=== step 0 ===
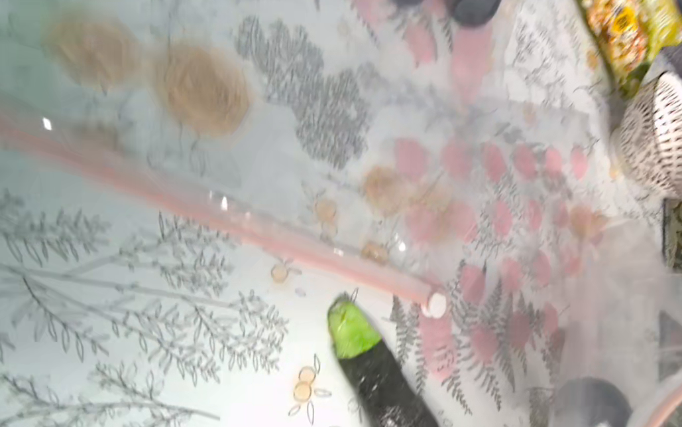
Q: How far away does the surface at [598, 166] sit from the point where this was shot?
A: Close to 16.0 in.
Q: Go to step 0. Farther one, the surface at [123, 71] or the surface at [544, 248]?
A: The surface at [544, 248] is farther.
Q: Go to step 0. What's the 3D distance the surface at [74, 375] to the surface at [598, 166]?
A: Roughly 16.9 in in a straight line.
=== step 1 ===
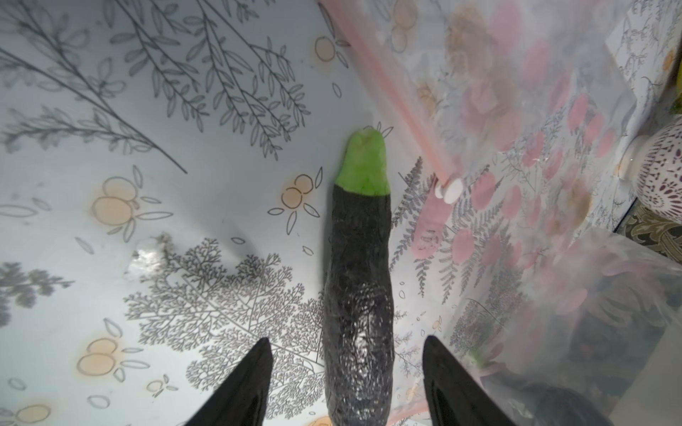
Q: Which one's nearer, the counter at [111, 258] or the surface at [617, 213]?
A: Should be the counter at [111, 258].
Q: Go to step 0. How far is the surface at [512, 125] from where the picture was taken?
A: The surface at [512, 125] sits about 13.7 in away.
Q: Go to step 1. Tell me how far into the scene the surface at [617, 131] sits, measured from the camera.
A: Somewhere near 9.6 in.
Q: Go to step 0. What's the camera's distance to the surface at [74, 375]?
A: That's 7.4 in.
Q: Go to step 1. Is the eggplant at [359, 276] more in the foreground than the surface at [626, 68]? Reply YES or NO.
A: YES
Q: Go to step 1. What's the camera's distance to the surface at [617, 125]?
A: 9.4 in.
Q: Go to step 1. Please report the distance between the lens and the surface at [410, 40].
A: About 4.3 in from the camera.
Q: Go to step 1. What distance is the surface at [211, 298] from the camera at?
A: It's 4.1 in away.
